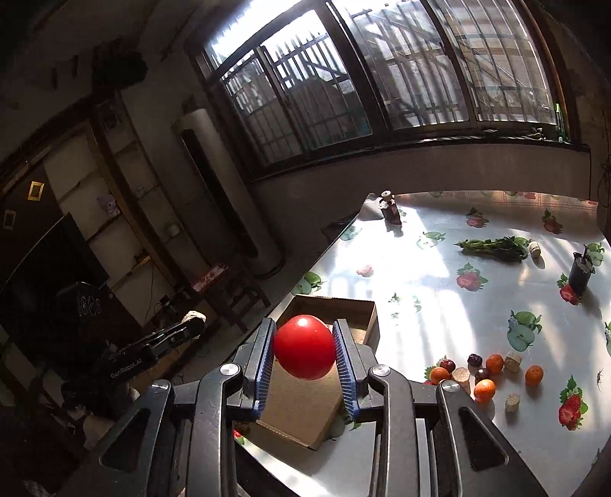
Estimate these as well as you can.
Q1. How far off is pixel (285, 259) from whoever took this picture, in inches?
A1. ~96.9 inches

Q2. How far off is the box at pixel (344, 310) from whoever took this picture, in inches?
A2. ~19.7 inches

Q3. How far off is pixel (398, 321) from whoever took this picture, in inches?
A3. ~16.6 inches

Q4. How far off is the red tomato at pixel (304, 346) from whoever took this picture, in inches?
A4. ~4.0 inches

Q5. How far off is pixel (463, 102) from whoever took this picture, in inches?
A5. ~33.0 inches

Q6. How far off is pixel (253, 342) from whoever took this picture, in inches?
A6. ~3.9 inches

